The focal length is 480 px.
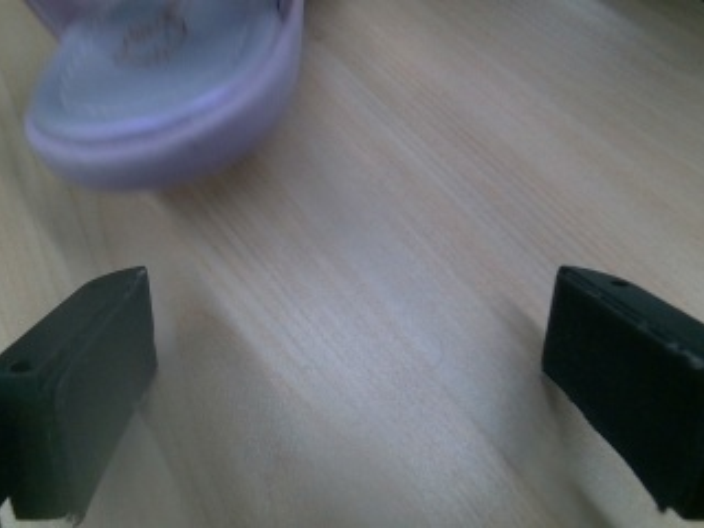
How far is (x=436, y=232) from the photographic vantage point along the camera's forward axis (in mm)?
119

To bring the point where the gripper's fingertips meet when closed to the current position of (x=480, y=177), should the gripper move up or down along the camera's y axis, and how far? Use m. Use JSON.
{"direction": "up", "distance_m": 0.029}

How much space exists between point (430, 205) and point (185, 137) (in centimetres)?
6.3

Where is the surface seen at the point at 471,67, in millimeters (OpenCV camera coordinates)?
(36, -60, 149)

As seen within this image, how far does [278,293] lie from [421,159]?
0.054 metres

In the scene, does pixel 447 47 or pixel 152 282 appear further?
pixel 447 47

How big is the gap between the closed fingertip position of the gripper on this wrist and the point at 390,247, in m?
0.015

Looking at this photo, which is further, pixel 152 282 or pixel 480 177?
pixel 480 177

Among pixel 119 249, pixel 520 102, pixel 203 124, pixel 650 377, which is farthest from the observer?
pixel 520 102

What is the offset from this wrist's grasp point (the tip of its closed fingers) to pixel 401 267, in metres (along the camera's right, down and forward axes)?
(0.013, -0.006, 0.001)

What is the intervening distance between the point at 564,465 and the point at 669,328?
0.041 m

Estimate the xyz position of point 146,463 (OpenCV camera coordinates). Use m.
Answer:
(-0.040, 0.039, 0.089)

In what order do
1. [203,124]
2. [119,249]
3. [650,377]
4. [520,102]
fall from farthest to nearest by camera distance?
[520,102], [119,249], [203,124], [650,377]

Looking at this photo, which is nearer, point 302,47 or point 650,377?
point 650,377

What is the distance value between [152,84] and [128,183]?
0.021 meters

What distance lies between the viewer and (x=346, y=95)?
140 millimetres

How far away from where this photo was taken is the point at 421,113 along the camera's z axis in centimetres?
13.8

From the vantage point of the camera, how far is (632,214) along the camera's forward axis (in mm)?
126

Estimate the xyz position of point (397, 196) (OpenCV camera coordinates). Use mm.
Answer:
(11, -17, 124)

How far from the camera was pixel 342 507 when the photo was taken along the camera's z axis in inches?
3.51

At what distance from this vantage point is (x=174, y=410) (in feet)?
0.310

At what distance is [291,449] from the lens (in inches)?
3.67

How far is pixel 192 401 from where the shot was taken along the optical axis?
96 millimetres

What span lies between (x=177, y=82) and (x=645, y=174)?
0.391ft

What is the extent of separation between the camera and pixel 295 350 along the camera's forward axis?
4.04 inches

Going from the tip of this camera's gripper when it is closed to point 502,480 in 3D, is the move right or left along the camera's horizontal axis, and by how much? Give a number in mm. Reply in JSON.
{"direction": "right", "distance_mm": 30}

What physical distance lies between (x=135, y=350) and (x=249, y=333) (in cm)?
2.8
